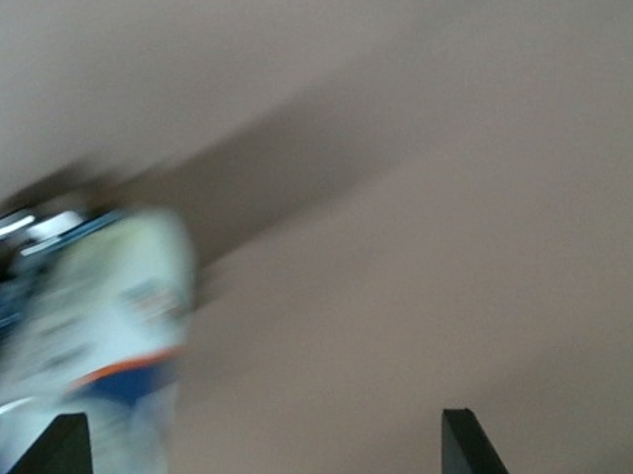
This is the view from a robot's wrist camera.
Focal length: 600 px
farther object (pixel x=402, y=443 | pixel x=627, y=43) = pixel x=402, y=443
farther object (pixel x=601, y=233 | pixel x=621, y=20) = pixel x=601, y=233
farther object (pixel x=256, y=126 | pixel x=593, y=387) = pixel x=593, y=387
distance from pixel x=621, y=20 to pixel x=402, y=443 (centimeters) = 37
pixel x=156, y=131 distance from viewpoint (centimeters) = 37
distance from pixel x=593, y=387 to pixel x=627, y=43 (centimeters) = 29
